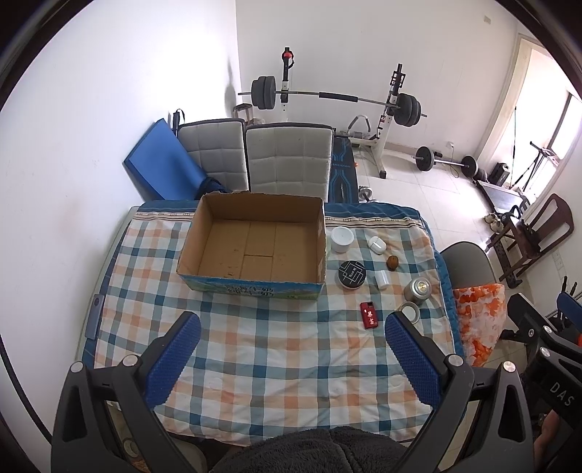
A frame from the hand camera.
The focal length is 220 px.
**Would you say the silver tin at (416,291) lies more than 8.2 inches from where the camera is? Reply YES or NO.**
YES.

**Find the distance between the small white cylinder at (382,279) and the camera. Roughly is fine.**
20 inches.

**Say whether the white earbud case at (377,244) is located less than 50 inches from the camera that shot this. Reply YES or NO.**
YES.

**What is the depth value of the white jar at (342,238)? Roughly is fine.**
22 inches.

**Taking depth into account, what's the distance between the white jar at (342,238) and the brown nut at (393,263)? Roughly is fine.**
6 inches.

